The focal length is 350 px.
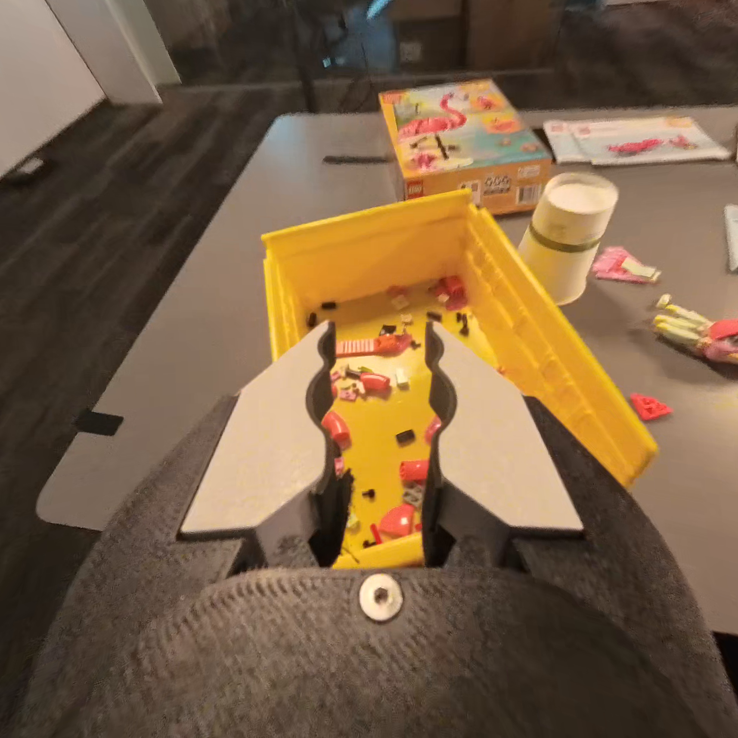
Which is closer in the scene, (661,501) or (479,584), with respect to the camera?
(479,584)

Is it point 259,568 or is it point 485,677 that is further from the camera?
point 259,568

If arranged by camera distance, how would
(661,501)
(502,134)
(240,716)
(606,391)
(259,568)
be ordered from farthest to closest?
(502,134), (661,501), (606,391), (259,568), (240,716)

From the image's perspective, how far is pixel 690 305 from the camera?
0.35m

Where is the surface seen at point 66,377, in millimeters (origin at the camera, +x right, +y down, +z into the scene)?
(-1054, 29, 1274)

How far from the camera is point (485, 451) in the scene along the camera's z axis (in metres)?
0.08

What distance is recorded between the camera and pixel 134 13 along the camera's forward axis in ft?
7.97

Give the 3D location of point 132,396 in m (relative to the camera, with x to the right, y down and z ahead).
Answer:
(-0.246, 0.029, 0.378)

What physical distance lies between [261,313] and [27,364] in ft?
4.71

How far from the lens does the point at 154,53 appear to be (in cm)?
262.6

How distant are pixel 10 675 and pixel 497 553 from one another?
1290 millimetres

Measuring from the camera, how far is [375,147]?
1.950 ft

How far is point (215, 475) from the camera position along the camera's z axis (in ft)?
0.24

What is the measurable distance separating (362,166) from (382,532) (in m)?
0.55

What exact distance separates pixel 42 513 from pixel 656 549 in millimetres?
440

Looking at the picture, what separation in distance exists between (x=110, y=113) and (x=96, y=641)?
12.015 feet

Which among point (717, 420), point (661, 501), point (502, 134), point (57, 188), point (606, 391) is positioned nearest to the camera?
point (606, 391)

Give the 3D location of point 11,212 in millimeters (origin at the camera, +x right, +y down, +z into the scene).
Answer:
(-1911, -844, 1945)

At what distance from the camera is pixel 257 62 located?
2.86 meters

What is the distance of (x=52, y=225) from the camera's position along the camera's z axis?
1.83 meters

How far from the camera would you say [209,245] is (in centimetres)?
49.9

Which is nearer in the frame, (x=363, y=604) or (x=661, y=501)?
(x=363, y=604)

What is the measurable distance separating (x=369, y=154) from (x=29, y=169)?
8.580 ft
